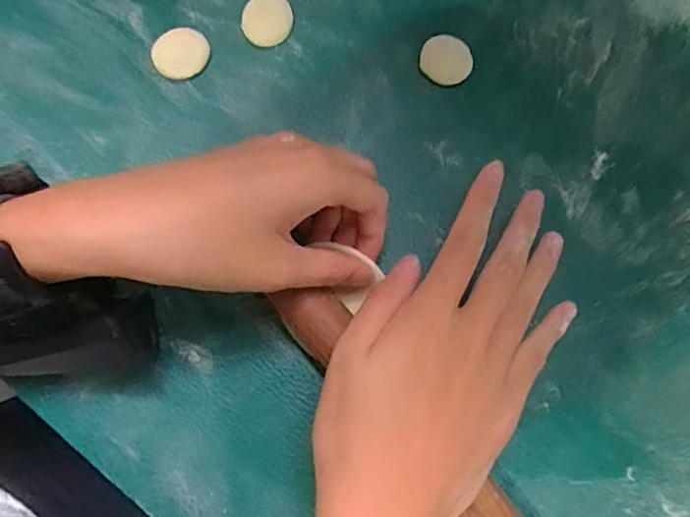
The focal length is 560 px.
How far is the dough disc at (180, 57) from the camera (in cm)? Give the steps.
Edges: (149, 53), (210, 53)
Actual size ≈ 3.3 cm
Size in the image = 210 - 149 = 61 px
Distance = focal length · actual size / size in the image = 560 · 3.3 / 61 = 30.3 cm
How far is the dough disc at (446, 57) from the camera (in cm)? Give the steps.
Edges: (418, 60), (473, 60)
Actual size ≈ 3.0 cm
Size in the image = 473 - 418 = 55 px
Distance = focal length · actual size / size in the image = 560 · 3.0 / 55 = 30.5 cm
